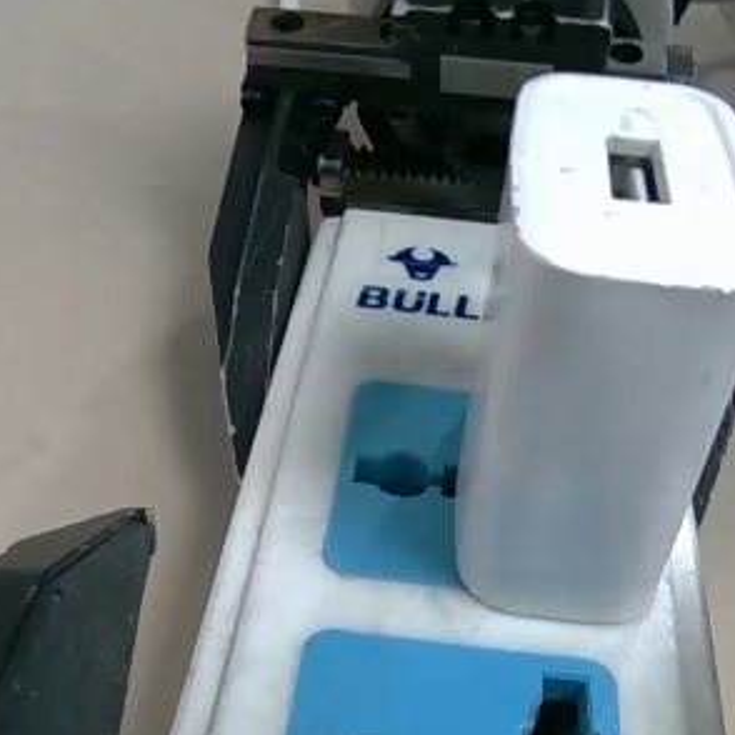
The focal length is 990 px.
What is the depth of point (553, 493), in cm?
9.6
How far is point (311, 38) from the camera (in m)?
0.164
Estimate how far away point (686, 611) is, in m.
0.109
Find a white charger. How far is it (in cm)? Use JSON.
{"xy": [638, 266], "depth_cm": 8.1}
